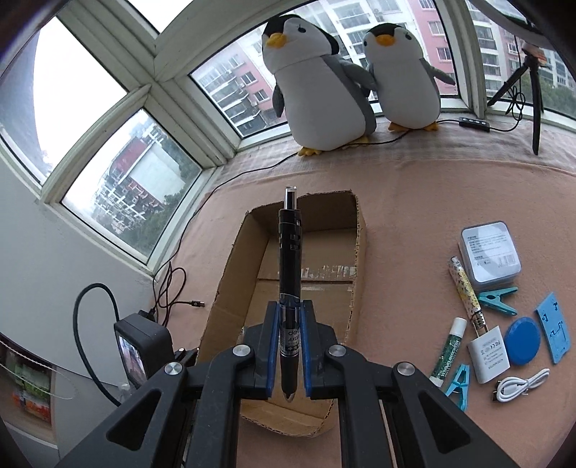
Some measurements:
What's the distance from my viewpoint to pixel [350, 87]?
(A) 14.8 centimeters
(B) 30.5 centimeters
B
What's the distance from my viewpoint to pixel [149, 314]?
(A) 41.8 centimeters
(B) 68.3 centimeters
A
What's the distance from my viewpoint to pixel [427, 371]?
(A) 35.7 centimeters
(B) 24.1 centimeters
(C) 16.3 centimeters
C
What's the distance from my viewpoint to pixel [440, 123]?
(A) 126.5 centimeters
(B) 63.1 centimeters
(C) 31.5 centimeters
C
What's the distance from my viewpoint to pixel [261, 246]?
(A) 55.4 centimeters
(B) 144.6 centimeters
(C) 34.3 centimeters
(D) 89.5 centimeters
C
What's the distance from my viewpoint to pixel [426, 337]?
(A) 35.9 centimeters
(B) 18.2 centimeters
B
